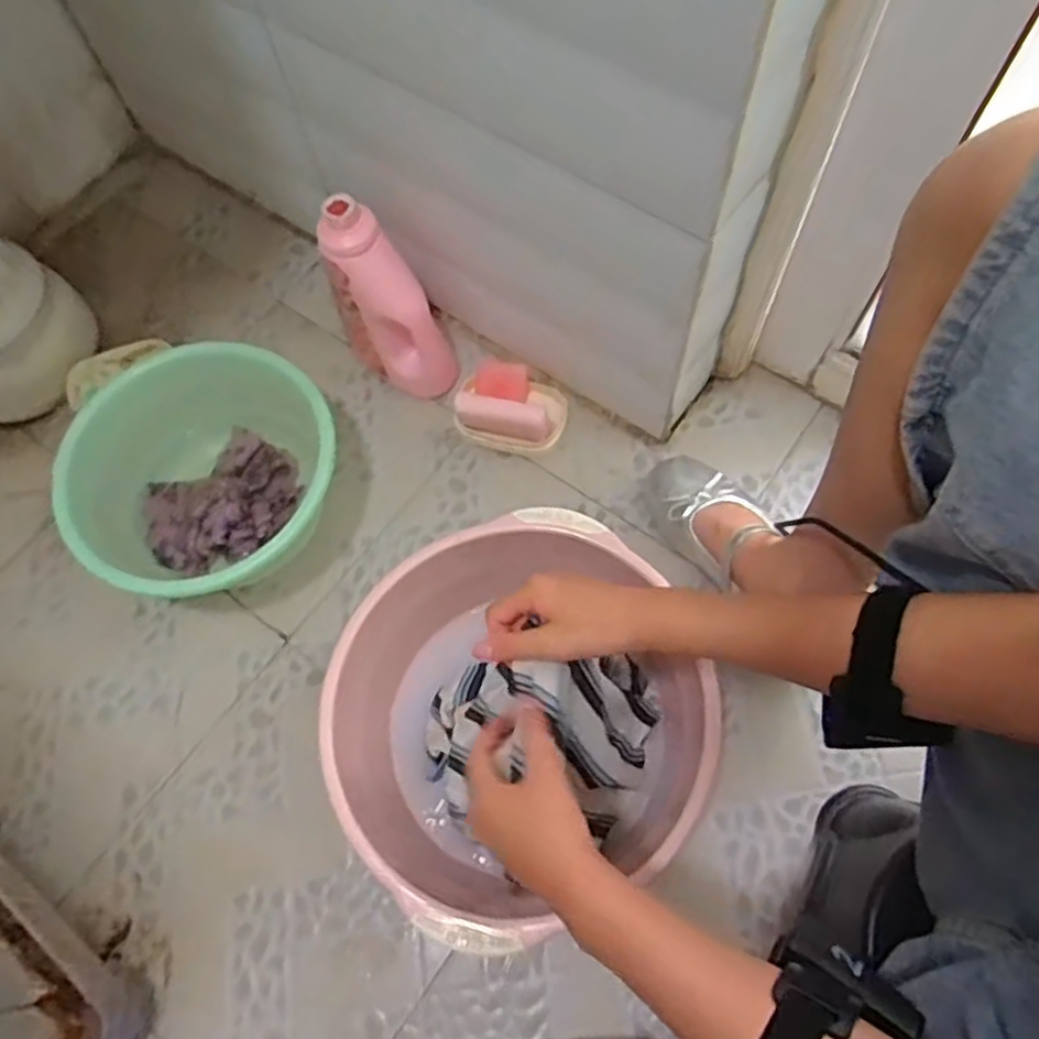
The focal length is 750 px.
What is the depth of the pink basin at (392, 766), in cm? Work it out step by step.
Endpoints: (363, 863), (713, 665)
Real size ≈ 34.4 cm
Size in the image = √((713 - 363)² + (863 - 665)²) = 402 px
Depth = focal length × real size / size in the image = 750 × 34.4 / 402 = 64.2 cm
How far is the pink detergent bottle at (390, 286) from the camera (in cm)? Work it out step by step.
Endpoints: (327, 196), (429, 399)
Real size ≈ 23.3 cm
Size in the image = √((429 - 327)² + (399 - 196)²) = 227 px
Depth = focal length × real size / size in the image = 750 × 23.3 / 227 = 77.0 cm
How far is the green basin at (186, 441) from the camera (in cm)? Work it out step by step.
Endpoints: (52, 465), (336, 465)
Real size ≈ 28.7 cm
Size in the image = 336 - 52 = 284 px
Depth = focal length × real size / size in the image = 750 × 28.7 / 284 = 75.8 cm
